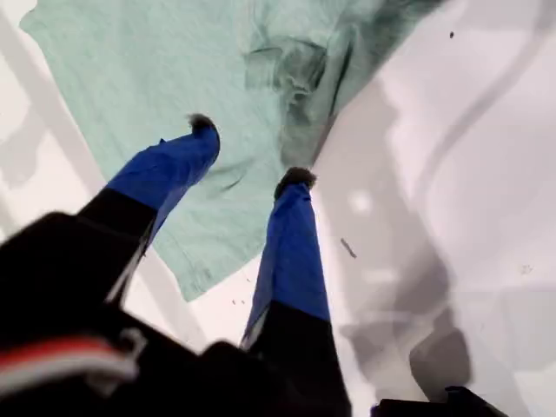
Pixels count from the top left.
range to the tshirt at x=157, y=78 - 11.8 inches
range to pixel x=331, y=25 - 9.3 inches
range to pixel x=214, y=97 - 11.3 inches
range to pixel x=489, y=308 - 10.3 inches
